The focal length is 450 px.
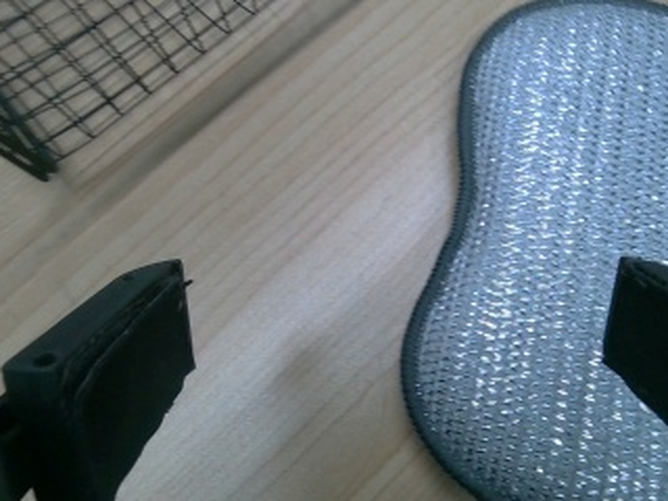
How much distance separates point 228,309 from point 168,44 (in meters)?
0.116

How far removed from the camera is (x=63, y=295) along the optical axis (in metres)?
0.166

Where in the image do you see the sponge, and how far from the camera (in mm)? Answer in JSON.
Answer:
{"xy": [583, 209], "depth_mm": 143}

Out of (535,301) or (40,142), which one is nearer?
(535,301)

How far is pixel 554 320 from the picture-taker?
0.134 meters

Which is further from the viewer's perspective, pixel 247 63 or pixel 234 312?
pixel 247 63

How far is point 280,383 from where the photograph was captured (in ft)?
0.488

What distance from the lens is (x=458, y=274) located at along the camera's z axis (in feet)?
0.468

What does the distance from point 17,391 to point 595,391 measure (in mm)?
136

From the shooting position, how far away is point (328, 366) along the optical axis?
0.148 meters

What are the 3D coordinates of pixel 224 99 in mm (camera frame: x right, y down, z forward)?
(-43, -60, 180)

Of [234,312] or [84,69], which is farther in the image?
[84,69]

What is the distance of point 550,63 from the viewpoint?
159mm

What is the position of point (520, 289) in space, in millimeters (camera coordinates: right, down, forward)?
(58, 12, 138)

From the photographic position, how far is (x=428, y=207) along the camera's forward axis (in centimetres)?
15.9

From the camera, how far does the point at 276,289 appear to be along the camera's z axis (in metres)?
0.157

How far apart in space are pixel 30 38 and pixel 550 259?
0.232 meters

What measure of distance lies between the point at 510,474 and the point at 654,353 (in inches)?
2.55
